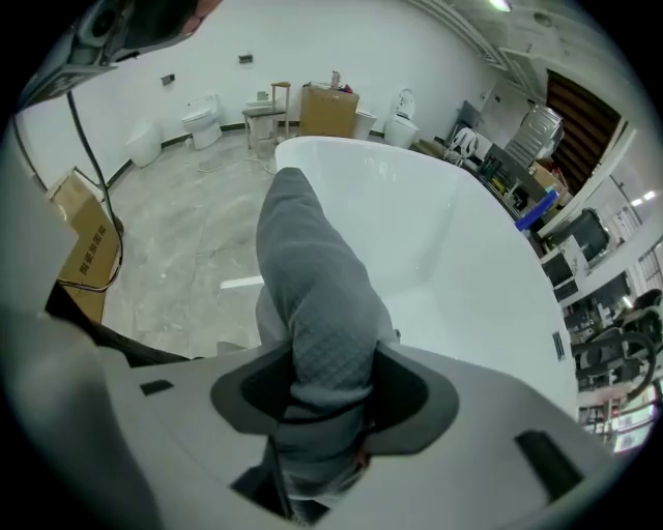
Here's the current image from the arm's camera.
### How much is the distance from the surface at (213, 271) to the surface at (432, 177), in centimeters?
About 100.6 centimeters

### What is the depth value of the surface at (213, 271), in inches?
About 25.4 inches

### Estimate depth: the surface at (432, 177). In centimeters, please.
About 45.5 centimeters

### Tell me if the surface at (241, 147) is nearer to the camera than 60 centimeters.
No

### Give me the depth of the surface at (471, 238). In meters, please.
About 0.473 meters

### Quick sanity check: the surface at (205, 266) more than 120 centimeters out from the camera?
No

